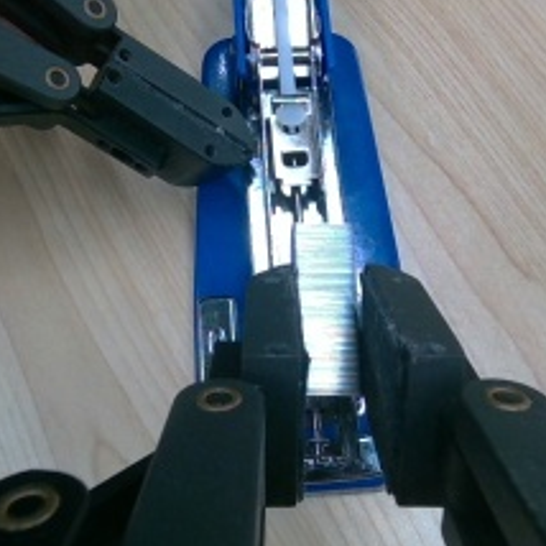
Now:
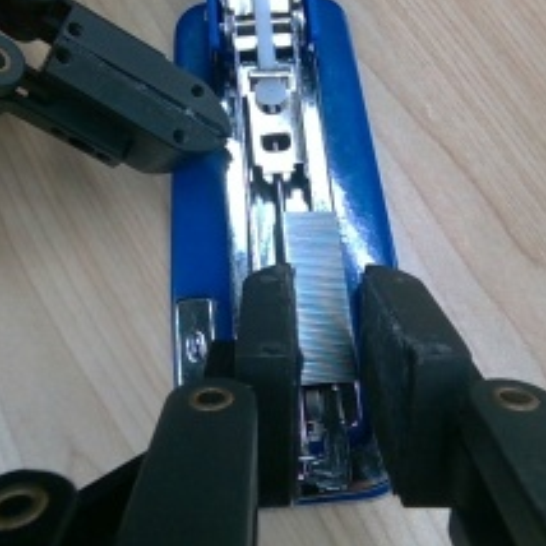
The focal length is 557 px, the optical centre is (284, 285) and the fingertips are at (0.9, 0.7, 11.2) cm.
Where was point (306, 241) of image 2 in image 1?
[321, 250]
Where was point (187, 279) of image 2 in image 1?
[209, 282]
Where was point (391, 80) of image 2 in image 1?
[396, 110]
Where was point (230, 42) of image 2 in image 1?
[256, 71]
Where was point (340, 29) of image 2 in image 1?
[352, 63]
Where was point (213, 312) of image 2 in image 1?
[232, 311]
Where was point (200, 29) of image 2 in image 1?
[226, 60]
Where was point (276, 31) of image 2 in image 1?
[296, 63]
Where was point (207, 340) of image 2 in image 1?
[226, 338]
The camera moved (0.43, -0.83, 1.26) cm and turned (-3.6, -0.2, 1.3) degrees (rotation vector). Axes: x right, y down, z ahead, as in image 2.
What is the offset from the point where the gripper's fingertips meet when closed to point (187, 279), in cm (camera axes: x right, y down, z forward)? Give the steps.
Match in image 1: (209, 282)
Lens distortion: small
With the camera's turn undone = (209, 282) rotated by (3.6, 0.2, -1.3) degrees = (210, 249)
Parallax in y = 249 − 279 = -30 px
Pixels from centre = 249 − 285 = -36 px
Depth = (focal length × move down − pixels from centre × move ahead) / parallax = (557 × (-0.83) − (-36) × 1.26) / (-30) = (-462.31 − (-45.36)) / (-30) = -416.95 / (-30) = 13.9 cm
Right of the camera = (x − centre x) × depth / focal length = (187 − 284) × 13.9 / 557 = -2.4 cm
Down from the camera = (y − centre y) × depth / focal length = (279 − 285) × 13.9 / 557 = -0.1 cm
From the fingertips = (right, down, depth) − fingertips = (-2.4, -0.1, 13.9) − (0.9, 0.7, 11.2) = (-3.3, -0.8, 2.7) cm
Would closing now pinch that exact spot? no
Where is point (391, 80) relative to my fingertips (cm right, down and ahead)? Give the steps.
Match in image 1: (396, 110)
Lens distortion: small
With the camera's turn undone = (396, 110) rotated by (3.6, 0.2, -1.3) degrees = (396, 68)
Parallax in y = 68 − 80 = -12 px
Pixels from centre = 68 − 285 = -217 px
Depth = (focal length × move down − pixels from centre × move ahead) / parallax = (557 × (-0.83) − (-217) × 1.26) / (-12) = (-462.31 − (-273.42)) / (-12) = -188.89 / (-12) = 15.7 cm
Right of the camera = (x − centre x) × depth / focal length = (391 − 284) × 15.7 / 557 = 3.0 cm
Down from the camera = (y − centre y) × depth / focal length = (80 − 285) × 15.7 / 557 = -5.8 cm
From the fingertips = (right, down, depth) − fingertips = (3.0, -5.8, 15.7) − (0.9, 0.7, 11.2) = (2.1, -6.5, 4.5) cm
Would closing now pinch that exact spot? no
